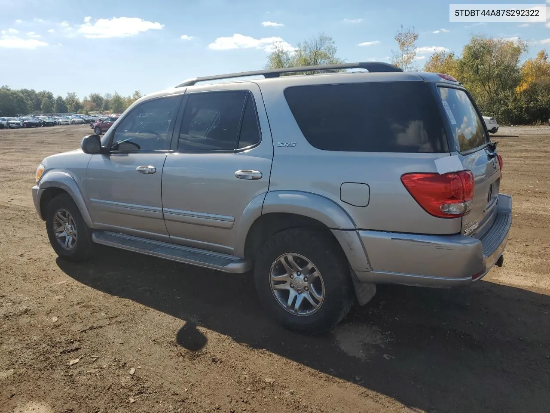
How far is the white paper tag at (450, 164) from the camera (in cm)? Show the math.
Opposite edges: (435, 167), (461, 162)
Actual size ≈ 17.1 cm
Apparent size = √((461 - 435)² + (167 - 162)²) = 26 px
Focal length ≈ 420 px
Depth = focal length · actual size / apparent size = 420 · 17.1 / 26 = 276.2 cm
